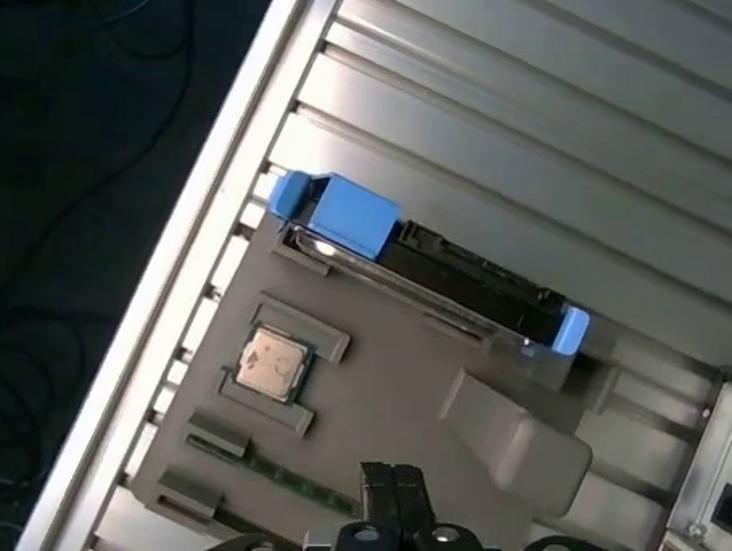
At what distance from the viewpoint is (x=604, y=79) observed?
382mm

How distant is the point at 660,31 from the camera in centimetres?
38.4

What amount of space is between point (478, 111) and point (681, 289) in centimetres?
16.2

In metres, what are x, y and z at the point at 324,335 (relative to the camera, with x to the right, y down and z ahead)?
(-0.024, 0.034, 0.357)

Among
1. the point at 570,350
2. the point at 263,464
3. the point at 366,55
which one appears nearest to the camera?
the point at 570,350

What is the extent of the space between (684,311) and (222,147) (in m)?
0.292

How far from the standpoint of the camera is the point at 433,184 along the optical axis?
376 millimetres

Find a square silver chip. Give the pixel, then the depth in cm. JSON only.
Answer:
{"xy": [271, 366], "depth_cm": 35.2}

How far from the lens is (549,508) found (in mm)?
234

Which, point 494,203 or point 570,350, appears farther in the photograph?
point 494,203

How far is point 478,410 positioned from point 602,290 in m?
0.126

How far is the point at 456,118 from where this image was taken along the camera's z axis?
0.377 m

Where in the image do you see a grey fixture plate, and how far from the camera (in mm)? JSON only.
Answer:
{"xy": [380, 392], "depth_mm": 367}

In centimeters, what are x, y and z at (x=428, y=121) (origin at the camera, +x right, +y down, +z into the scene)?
(3.7, -9.1, 37.6)

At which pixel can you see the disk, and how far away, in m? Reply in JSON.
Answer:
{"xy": [452, 271], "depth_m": 0.222}

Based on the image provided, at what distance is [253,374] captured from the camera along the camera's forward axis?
352mm

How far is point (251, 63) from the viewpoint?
1.211 feet

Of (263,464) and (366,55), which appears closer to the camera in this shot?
(263,464)

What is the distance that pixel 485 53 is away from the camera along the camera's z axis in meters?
0.378

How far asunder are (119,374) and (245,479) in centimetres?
9.4
